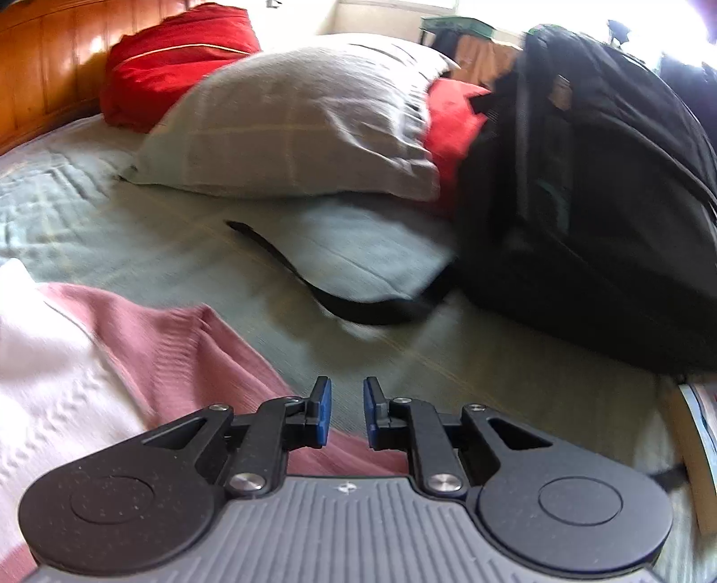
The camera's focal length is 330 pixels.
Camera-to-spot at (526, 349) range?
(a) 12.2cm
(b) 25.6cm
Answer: b
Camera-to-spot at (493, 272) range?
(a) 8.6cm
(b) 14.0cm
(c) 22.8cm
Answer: c
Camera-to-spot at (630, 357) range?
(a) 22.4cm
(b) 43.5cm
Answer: a
